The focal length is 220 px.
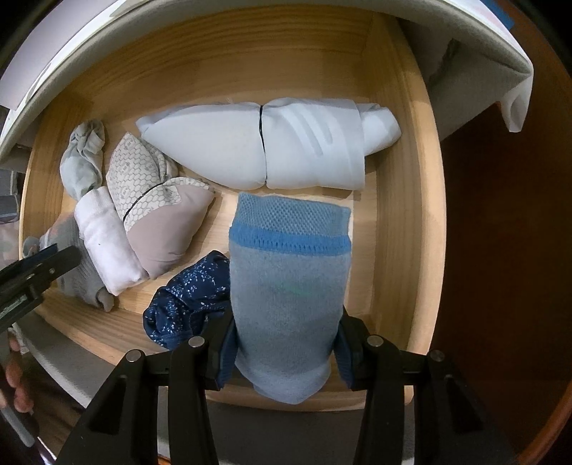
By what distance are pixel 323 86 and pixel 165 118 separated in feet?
0.523

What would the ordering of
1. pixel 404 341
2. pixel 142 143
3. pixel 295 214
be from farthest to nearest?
pixel 142 143 > pixel 404 341 > pixel 295 214

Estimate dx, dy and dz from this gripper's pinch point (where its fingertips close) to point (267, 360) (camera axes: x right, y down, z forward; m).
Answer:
(-0.008, 0.016, -0.042)

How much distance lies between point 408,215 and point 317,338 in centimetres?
10.0

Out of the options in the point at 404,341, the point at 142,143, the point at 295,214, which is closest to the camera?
the point at 295,214

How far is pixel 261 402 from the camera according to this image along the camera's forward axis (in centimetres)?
12.1

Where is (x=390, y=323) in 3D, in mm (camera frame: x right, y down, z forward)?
(80, 62, 146)

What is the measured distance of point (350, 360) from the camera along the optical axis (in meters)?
0.071

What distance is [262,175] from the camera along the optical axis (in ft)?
0.538

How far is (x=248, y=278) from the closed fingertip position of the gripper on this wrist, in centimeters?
5.6

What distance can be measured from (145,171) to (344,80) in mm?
221

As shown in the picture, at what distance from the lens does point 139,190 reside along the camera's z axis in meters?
0.160

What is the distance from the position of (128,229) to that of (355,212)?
0.680 feet

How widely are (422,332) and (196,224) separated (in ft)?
0.622

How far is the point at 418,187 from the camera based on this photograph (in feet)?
0.377

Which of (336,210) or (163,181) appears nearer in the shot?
(336,210)

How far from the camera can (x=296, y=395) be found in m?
0.090

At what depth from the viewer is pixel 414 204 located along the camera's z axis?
121 mm

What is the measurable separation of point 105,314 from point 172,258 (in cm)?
15.4

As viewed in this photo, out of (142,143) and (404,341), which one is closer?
(404,341)

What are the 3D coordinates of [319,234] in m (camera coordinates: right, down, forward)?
(0.012, -0.002, 0.074)

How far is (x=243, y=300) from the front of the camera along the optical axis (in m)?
0.083

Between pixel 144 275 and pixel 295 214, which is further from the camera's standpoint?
pixel 144 275

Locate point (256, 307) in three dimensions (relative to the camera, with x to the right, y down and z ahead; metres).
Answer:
(-0.010, 0.025, 0.082)

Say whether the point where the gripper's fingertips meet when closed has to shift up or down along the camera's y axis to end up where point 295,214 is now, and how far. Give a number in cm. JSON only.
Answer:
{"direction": "up", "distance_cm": 4.5}

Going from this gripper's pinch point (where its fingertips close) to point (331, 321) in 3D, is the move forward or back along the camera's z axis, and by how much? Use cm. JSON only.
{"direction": "back", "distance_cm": 4.4}

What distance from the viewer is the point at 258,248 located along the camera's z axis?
0.075 metres
